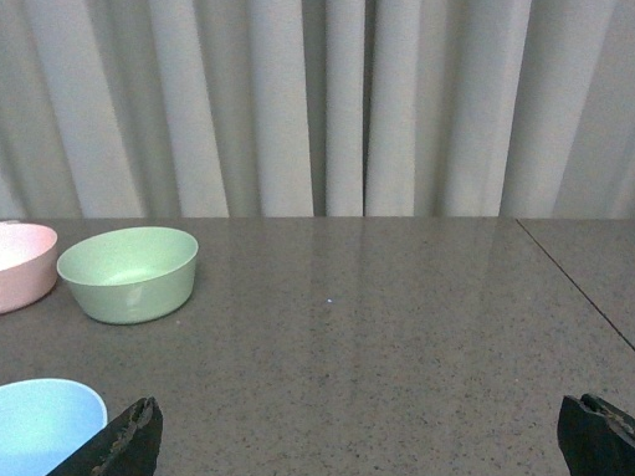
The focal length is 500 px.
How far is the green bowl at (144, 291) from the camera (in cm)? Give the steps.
Real size: about 10.0 cm
Edges: (68, 284), (193, 266)
Size in the image = sqrt((193 - 68)^2 + (284 - 266)^2) = 126 px
Depth = focal length * real size / size in the image = 500 * 10.0 / 126 = 39.7 cm
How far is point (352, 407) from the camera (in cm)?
32.8
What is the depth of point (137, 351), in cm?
38.6
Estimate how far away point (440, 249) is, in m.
0.55
